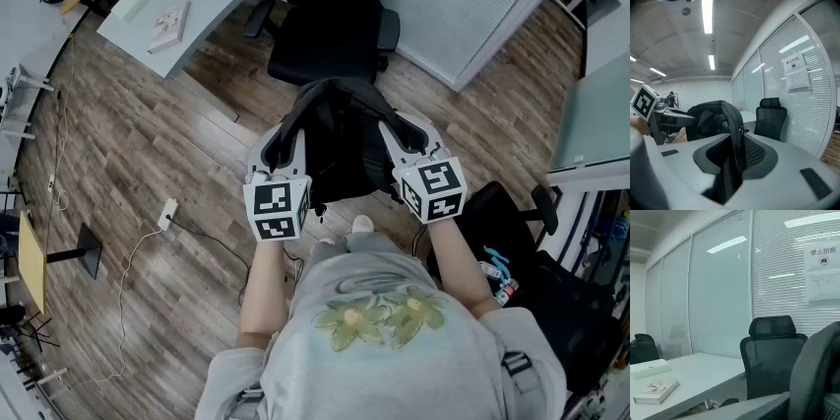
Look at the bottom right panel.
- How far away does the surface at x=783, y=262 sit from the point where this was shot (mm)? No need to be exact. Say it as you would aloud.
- one thousand ninety-three millimetres
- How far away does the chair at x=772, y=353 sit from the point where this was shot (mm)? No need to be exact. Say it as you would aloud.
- one thousand ten millimetres
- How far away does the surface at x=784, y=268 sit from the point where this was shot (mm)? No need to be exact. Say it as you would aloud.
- one thousand eighty-eight millimetres
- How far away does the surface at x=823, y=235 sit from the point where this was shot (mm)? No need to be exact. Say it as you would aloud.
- eight hundred fifty-four millimetres
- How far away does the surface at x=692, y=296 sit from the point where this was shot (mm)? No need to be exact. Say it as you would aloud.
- two thousand one millimetres
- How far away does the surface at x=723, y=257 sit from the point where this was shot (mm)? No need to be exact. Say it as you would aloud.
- one thousand five hundred ninety-one millimetres
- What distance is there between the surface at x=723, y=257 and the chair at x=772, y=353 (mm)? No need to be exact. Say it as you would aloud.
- one thousand one hundred thirty-eight millimetres
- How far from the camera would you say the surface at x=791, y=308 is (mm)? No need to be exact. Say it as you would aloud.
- one thousand fifty-three millimetres
